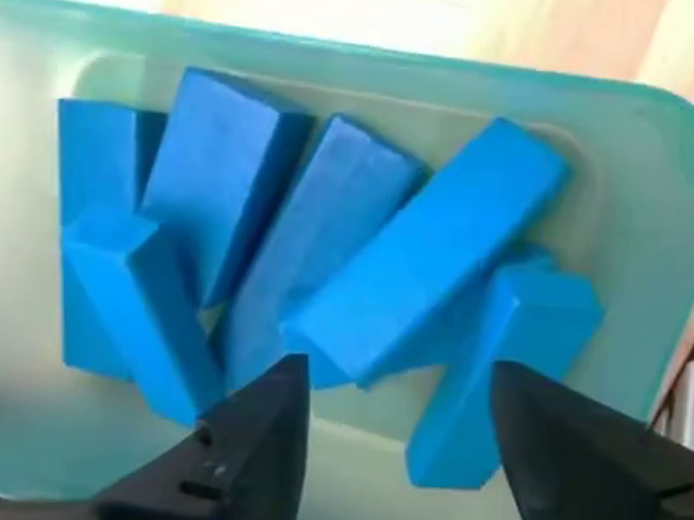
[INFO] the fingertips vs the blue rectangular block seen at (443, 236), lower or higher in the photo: lower
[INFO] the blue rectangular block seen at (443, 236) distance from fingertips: 51 millimetres
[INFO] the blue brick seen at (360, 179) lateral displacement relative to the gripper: 7 millimetres left
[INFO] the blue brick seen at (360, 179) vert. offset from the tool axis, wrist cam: 31 millimetres up
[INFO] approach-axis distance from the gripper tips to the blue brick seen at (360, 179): 61 millimetres
